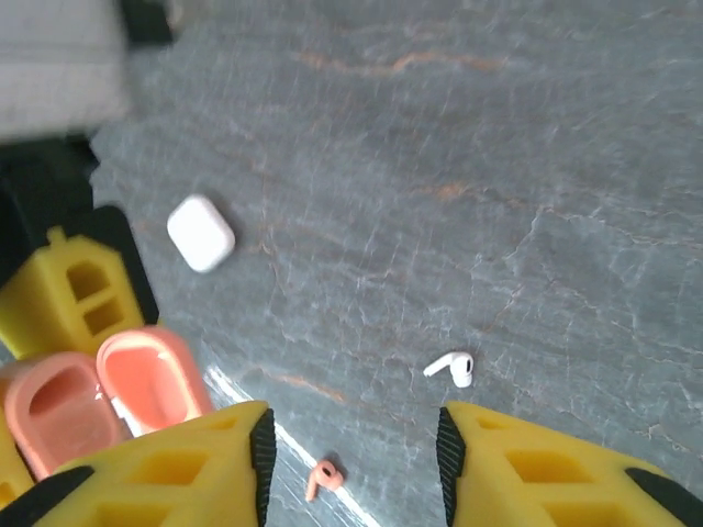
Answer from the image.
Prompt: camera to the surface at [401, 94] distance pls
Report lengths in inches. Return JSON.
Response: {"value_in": 13.1}

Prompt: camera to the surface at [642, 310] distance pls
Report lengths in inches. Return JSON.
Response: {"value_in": 10.4}

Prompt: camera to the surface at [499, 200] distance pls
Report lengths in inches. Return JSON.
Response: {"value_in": 11.7}

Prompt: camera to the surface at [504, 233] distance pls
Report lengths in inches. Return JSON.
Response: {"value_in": 11.6}

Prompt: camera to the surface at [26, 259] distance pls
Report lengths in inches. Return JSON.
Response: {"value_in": 4.1}

